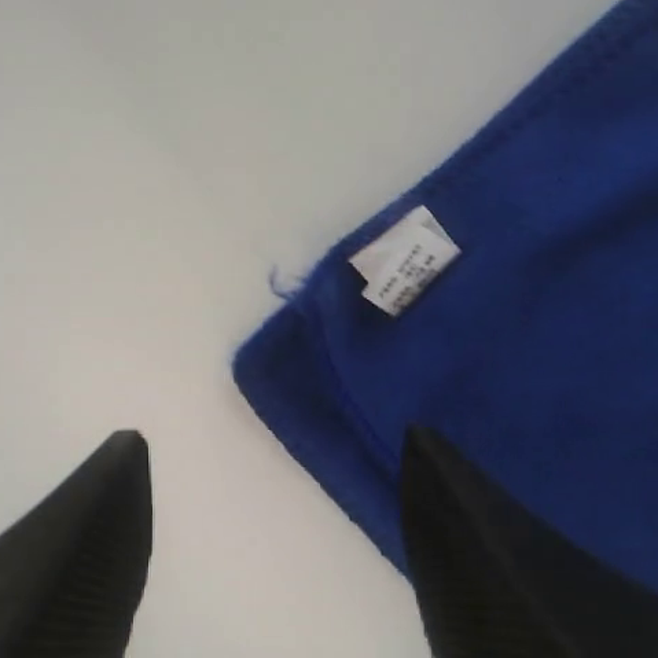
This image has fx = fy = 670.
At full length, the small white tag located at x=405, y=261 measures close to 3 centimeters.
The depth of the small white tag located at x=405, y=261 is 20 centimeters.
